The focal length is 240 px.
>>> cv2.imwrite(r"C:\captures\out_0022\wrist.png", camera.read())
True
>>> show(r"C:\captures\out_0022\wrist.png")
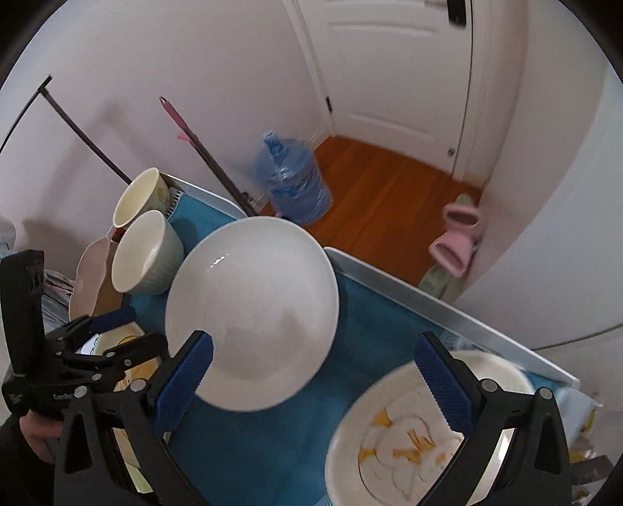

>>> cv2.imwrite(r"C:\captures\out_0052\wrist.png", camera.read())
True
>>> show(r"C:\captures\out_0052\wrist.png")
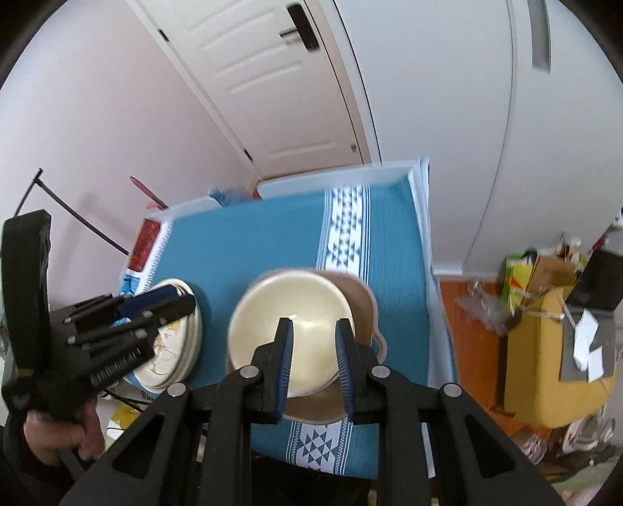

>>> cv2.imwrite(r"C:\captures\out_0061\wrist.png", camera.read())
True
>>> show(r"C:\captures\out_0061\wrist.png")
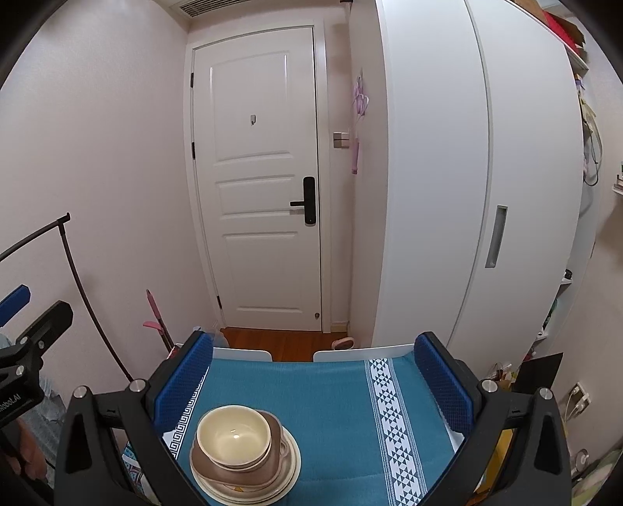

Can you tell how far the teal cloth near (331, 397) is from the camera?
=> 47.5 cm
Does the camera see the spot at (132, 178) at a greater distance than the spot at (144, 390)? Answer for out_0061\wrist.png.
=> yes
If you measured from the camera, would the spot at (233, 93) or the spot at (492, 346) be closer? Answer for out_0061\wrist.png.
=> the spot at (492, 346)
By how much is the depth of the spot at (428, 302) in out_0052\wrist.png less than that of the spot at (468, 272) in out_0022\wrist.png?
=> 24.2 cm
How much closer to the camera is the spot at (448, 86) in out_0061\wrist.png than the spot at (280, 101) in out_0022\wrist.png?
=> 64.7 cm
